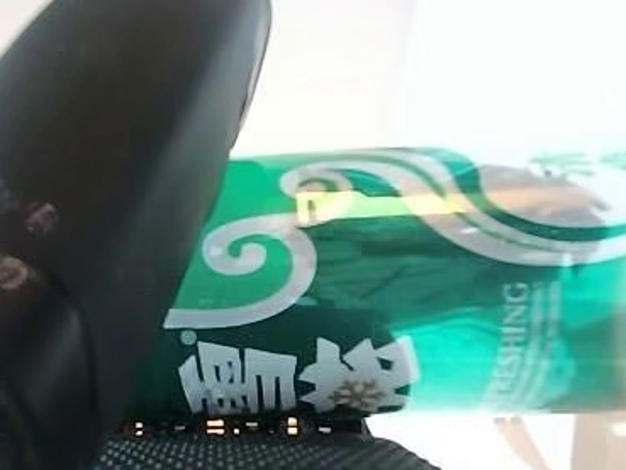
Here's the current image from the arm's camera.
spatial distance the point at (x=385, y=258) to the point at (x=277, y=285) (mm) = 18
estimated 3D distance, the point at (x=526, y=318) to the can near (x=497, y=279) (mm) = 9
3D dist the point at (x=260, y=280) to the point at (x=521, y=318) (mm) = 43
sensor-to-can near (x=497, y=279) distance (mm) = 92
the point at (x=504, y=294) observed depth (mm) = 92
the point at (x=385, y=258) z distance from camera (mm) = 87
